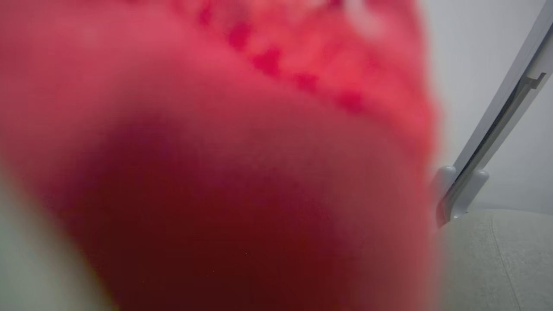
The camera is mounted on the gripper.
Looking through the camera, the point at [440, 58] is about 429 mm away.
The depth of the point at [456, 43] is 404 mm.
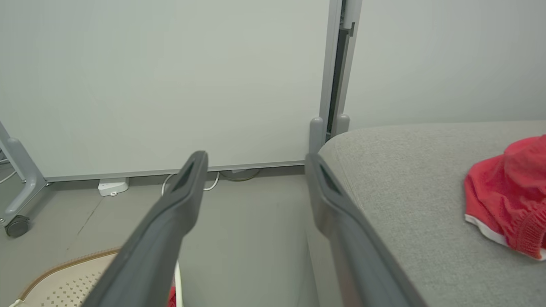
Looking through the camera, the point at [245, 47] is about 618 mm away.
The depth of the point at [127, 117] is 693 mm.
